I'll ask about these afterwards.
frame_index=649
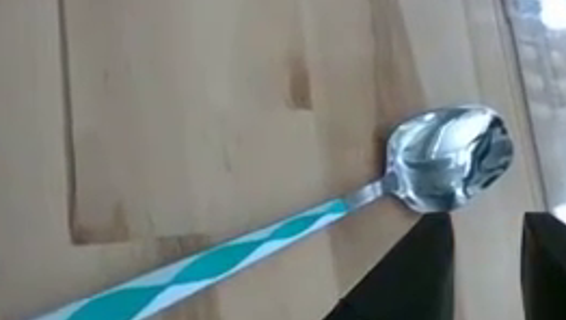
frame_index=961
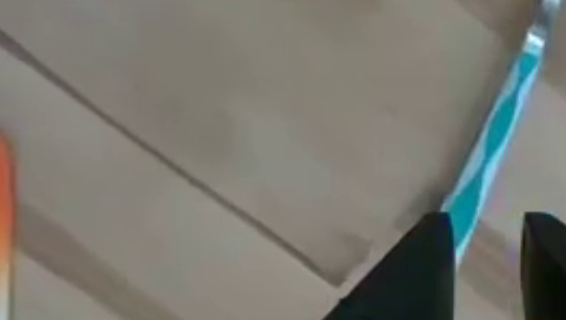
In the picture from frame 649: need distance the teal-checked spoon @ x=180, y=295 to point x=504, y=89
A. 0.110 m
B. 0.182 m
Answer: B. 0.182 m
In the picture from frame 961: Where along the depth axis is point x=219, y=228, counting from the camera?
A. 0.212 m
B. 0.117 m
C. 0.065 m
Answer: A. 0.212 m
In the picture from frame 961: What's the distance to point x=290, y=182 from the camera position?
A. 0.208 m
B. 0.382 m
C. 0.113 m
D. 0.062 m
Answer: A. 0.208 m
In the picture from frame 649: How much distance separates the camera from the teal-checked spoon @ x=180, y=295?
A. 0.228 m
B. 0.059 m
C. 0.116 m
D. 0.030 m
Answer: A. 0.228 m
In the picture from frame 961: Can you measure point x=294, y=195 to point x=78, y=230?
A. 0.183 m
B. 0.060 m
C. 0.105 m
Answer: B. 0.060 m
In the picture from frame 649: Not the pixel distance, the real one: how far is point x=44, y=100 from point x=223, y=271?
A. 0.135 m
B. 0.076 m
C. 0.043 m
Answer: B. 0.076 m
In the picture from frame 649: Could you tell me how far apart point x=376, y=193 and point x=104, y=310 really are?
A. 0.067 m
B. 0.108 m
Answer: B. 0.108 m
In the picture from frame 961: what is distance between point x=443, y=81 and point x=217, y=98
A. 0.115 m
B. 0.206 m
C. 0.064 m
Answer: C. 0.064 m
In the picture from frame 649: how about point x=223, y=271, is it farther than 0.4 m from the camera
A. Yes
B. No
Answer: B. No
